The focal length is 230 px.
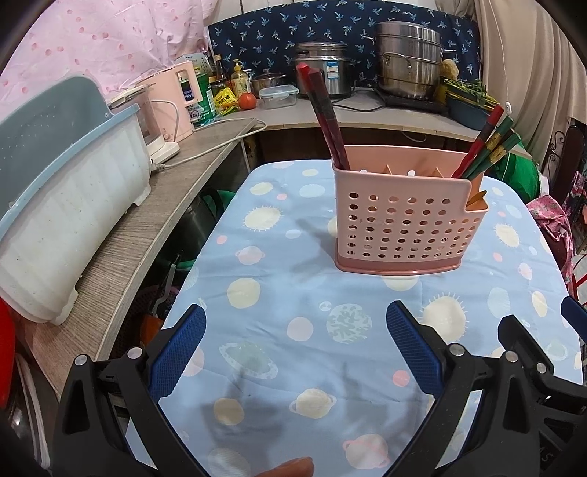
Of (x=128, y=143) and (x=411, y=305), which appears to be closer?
(x=411, y=305)

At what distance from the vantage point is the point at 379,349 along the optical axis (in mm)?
208

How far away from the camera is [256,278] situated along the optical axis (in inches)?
11.63

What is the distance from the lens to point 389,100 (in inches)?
26.90

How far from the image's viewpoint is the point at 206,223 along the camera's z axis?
2.023ft

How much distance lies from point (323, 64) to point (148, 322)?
98.5cm

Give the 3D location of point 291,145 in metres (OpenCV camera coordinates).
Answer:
(-0.010, -0.338, 0.781)

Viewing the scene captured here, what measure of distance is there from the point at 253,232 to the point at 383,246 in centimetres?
20.2

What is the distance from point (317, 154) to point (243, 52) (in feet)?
2.540

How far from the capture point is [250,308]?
265mm

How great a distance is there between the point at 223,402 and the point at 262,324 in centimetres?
10.5

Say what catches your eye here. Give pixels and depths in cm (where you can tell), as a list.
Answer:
- pale blue dish rack (62, 191)
- pink kettle (176, 103)
- pink perforated utensil holder (404, 220): 21.2 cm
- wooden counter (147, 220): 31.5 cm
- blue planet-print cloth (279, 294): 27.5 cm

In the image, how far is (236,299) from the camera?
276 millimetres

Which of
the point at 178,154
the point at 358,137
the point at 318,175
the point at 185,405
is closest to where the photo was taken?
the point at 185,405

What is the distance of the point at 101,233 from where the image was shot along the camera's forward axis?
25.7cm

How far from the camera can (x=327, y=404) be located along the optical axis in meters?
0.176

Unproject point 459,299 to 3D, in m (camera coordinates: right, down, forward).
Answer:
(0.209, 0.078, 0.222)

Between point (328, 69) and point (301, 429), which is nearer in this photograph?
point (301, 429)
